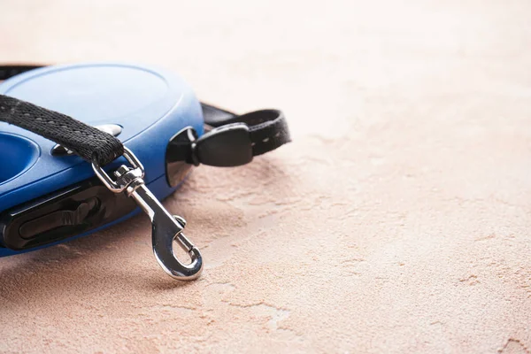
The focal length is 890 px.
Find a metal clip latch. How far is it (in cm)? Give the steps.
Location: (157, 218)
Edges: (96, 163), (195, 278)
Size in pixels = √((195 − 96)² + (278 − 163)²) = 152 px
Real size ≈ 6.2 cm
Depth = focal length × real size / size in pixels = 890 × 6.2 / 152 = 36.3 cm
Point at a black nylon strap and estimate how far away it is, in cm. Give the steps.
Location: (257, 125)
Edges: (203, 111), (290, 137)
Size in pixels = √((290 − 203)² + (137 − 111)²) = 91 px
Real size ≈ 4.3 cm
Depth = focal length × real size / size in pixels = 890 × 4.3 / 91 = 42.1 cm
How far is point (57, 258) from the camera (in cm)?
37.6
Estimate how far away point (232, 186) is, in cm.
42.8
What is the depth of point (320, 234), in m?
0.387
